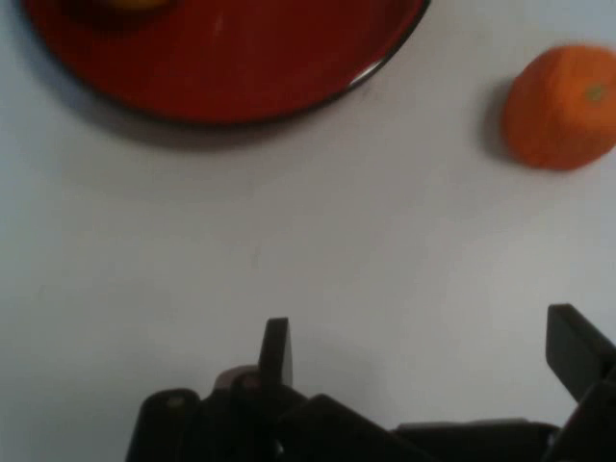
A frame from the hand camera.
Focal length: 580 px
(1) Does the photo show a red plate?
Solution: yes
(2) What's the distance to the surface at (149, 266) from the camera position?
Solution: 0.312 meters
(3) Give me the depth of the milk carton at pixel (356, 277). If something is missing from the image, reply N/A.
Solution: N/A
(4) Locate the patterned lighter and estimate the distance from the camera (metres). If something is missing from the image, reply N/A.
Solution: N/A
